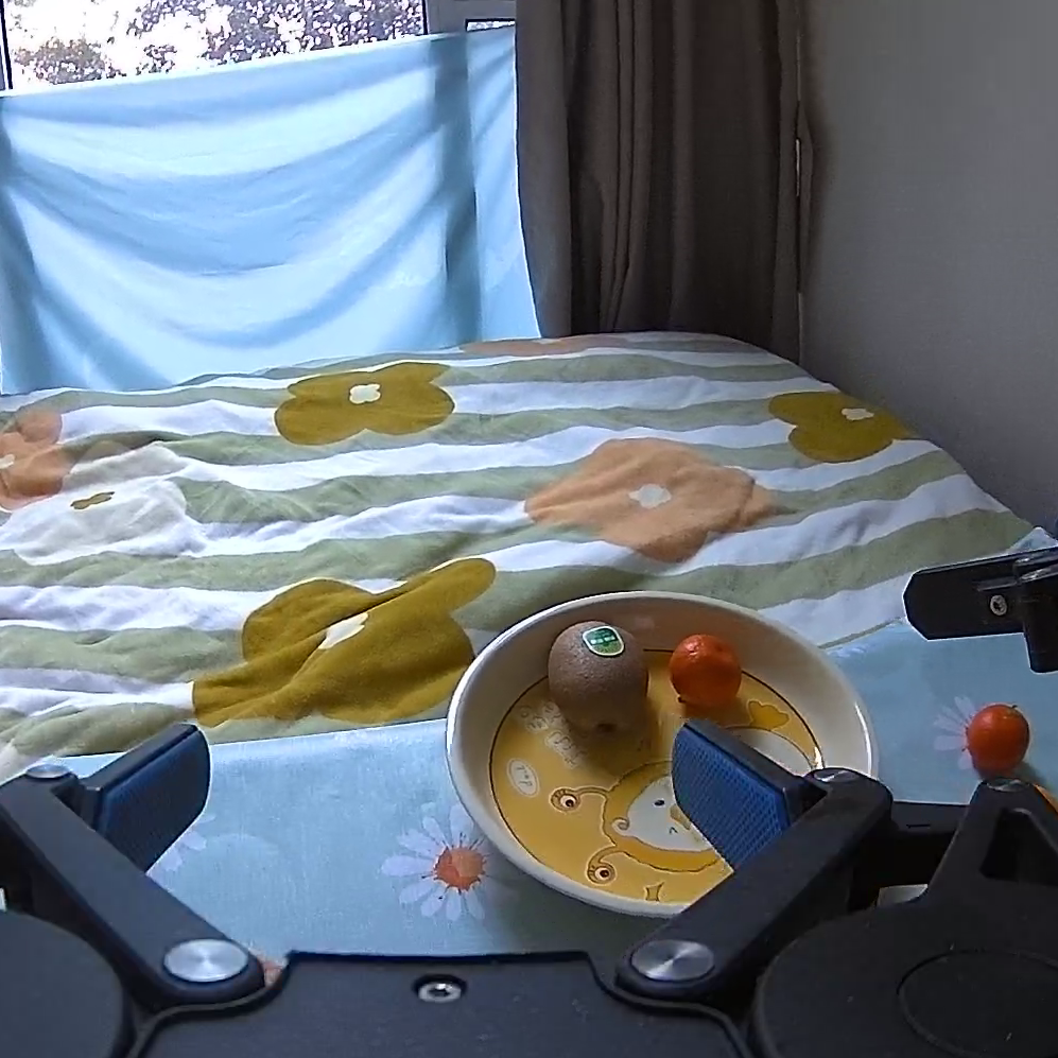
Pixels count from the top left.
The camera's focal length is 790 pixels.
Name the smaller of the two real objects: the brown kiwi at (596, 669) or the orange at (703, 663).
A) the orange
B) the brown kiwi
A)
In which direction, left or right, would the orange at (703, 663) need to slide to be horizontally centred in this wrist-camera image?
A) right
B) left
B)
